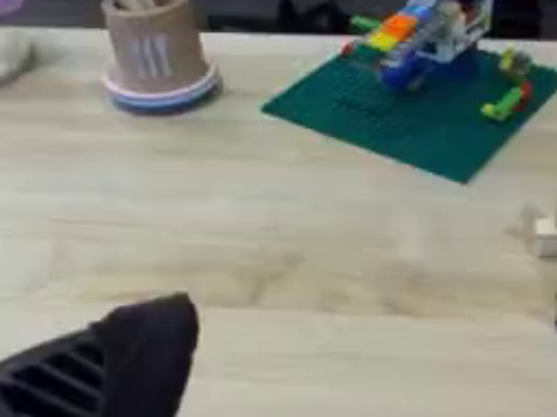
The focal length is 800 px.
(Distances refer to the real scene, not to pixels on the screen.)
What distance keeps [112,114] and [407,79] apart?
0.672 ft

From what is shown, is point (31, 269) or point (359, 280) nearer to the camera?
point (359, 280)

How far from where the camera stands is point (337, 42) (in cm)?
63.8

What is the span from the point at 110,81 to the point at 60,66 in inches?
3.04

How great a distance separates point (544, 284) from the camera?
0.403 meters

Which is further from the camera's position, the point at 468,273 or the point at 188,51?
the point at 188,51

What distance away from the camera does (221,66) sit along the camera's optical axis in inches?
24.30

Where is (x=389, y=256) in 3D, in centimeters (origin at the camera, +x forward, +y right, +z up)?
(43.1, 6.1, -2.6)

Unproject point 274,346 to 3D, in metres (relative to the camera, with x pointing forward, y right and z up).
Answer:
(0.386, -0.002, -0.067)

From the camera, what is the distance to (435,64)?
0.565 meters

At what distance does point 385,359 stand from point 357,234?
3.71 inches

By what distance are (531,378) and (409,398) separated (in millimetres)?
58

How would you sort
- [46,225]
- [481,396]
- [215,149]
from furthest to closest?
[215,149], [46,225], [481,396]

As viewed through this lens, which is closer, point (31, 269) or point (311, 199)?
point (31, 269)

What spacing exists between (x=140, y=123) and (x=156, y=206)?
9.8 cm

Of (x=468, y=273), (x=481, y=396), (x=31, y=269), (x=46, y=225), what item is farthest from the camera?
(x=46, y=225)

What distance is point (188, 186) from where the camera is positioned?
0.498 m

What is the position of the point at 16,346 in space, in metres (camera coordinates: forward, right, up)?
(0.402, -0.126, -0.067)

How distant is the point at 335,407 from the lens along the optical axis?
13.91 inches

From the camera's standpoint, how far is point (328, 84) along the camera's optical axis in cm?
58.2

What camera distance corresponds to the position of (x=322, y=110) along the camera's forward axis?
55.4 cm

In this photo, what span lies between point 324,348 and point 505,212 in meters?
0.147

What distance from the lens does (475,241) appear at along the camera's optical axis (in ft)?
1.427
